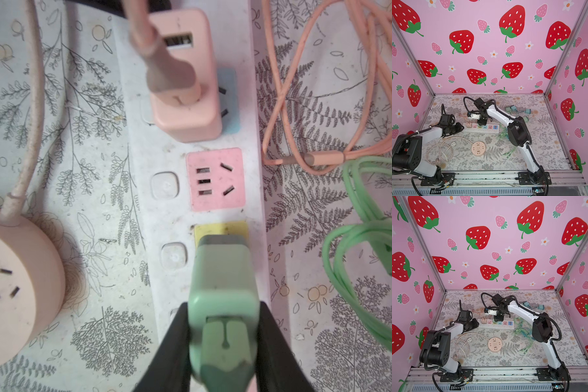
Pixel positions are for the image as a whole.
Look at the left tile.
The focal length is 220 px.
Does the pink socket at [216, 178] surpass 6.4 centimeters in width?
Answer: No
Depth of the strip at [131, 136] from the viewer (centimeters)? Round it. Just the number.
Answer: 13
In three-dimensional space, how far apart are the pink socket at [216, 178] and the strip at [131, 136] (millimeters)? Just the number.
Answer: 55
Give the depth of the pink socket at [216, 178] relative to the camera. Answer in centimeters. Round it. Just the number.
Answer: 13
